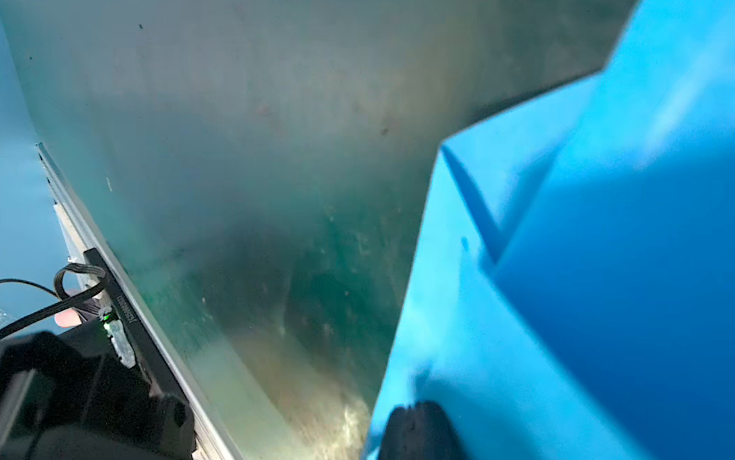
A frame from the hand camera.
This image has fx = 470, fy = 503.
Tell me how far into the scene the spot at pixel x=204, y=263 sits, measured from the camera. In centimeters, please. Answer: Approximately 20.0 centimeters
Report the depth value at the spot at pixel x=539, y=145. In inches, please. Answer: Approximately 2.3 inches
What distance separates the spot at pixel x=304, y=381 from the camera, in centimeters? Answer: Approximately 15.8 centimeters
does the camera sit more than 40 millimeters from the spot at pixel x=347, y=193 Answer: Yes
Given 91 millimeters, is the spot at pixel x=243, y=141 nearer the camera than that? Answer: No
